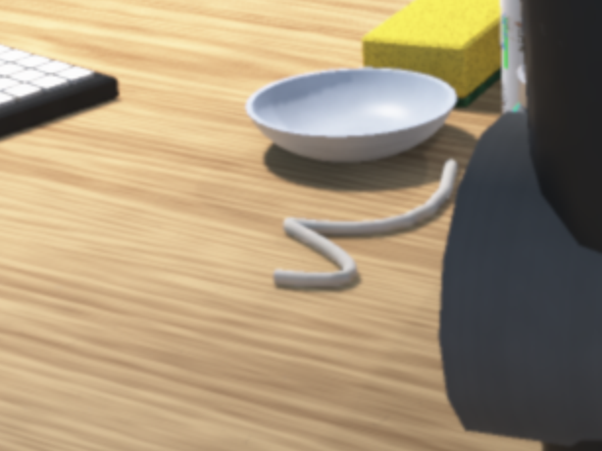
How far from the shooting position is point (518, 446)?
0.877 m

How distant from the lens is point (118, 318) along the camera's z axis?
39.99 inches

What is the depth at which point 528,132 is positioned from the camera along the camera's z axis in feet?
2.183

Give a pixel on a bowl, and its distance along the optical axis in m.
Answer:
[351, 112], 1.244 m

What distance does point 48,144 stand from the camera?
1243 millimetres

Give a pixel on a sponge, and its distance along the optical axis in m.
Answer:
[442, 42], 1.254 m

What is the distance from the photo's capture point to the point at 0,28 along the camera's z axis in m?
1.458

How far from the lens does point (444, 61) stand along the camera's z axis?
4.114ft
